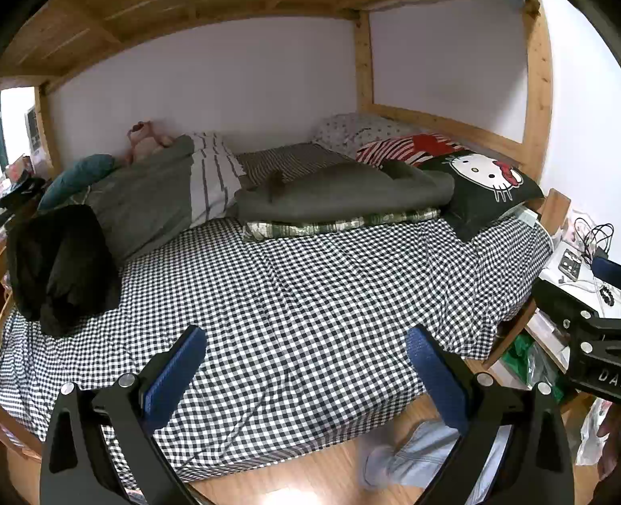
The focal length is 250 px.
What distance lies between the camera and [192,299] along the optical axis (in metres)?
0.48

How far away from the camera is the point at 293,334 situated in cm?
40.5

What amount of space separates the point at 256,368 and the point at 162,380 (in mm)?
321

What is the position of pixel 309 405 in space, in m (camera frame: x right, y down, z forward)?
(0.000, 0.227, 0.321)

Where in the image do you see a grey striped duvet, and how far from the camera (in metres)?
(150, 195), 0.738 metres

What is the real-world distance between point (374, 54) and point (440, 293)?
1.52 m

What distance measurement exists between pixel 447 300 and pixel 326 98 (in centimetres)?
145.0

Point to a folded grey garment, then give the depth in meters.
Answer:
(343,193), 0.597 meters

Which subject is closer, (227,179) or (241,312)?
(241,312)

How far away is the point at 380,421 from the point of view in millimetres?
359

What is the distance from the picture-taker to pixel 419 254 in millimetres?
493

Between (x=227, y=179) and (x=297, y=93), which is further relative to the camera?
(x=297, y=93)

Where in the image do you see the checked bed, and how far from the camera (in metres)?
[311,299], 0.451 metres

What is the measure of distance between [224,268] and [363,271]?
31.2 centimetres

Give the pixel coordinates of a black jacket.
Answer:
(58,263)

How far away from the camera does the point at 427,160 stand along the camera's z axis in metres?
0.76

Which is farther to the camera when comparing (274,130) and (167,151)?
(274,130)

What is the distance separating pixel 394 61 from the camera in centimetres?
105.6

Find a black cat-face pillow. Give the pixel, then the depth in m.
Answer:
(491,187), 0.510 m

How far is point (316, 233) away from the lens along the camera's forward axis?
0.60 metres

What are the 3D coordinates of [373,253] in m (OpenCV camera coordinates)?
(0.135, 0.002, 0.521)

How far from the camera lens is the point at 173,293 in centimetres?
49.5
